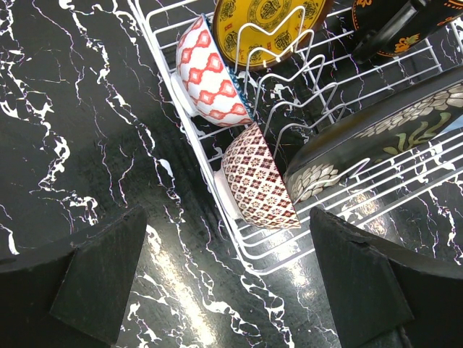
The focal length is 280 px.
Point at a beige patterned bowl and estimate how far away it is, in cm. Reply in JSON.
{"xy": [249, 185], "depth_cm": 24.8}
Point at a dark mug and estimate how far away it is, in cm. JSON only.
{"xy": [389, 27], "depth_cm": 29.4}
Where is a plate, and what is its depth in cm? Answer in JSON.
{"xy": [232, 14], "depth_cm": 29.2}
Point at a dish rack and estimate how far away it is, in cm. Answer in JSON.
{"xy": [356, 199], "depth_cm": 39.3}
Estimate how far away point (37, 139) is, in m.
0.334
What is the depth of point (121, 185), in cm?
34.7
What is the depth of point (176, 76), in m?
0.275
